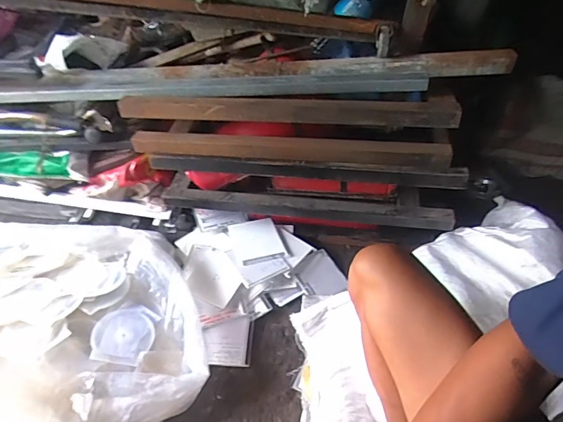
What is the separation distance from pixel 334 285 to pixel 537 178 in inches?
30.95

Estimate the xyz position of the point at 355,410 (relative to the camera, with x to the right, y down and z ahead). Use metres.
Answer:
(0.136, 0.364, 0.740)

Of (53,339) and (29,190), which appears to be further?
(29,190)

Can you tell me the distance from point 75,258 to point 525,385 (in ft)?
3.01

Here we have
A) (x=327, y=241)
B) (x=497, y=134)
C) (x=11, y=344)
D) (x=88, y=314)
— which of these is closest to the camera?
(x=11, y=344)

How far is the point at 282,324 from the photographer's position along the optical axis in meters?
0.96

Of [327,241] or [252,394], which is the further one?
[327,241]

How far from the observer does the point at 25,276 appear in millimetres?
882

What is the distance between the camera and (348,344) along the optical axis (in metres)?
0.82

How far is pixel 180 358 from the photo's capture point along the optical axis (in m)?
0.85

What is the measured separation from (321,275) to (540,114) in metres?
0.93

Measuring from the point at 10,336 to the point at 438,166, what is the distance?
2.992 feet

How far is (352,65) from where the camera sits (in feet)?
2.80

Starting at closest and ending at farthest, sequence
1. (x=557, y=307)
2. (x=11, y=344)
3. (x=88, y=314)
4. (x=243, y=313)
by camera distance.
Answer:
(x=557, y=307) < (x=11, y=344) < (x=88, y=314) < (x=243, y=313)

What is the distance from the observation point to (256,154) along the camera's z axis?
900 millimetres

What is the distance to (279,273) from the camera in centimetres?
100.2

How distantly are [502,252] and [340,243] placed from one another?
1.326 ft

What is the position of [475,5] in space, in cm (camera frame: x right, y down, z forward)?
(51.4, -54.4, 107.2)

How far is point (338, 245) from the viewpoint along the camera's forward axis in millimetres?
1128

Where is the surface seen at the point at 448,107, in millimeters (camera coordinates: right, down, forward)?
(327, -202, 794)

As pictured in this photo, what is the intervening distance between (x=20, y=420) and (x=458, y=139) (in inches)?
51.12

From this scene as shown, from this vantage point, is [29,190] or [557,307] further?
[29,190]

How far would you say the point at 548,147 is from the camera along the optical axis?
4.120ft
